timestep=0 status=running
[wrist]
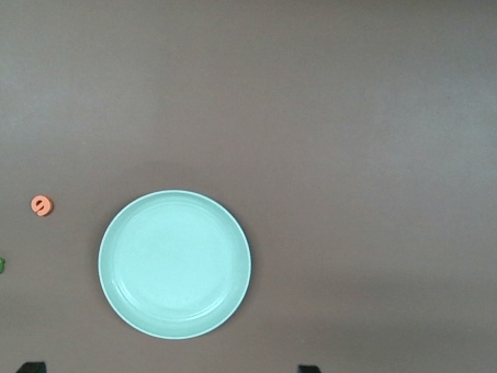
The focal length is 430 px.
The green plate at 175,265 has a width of 200 millimetres.
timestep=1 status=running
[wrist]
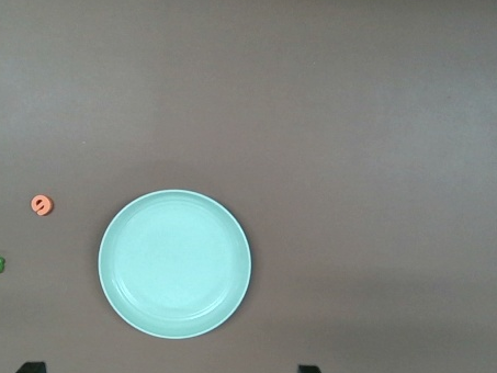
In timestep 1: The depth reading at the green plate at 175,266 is 570 millimetres.
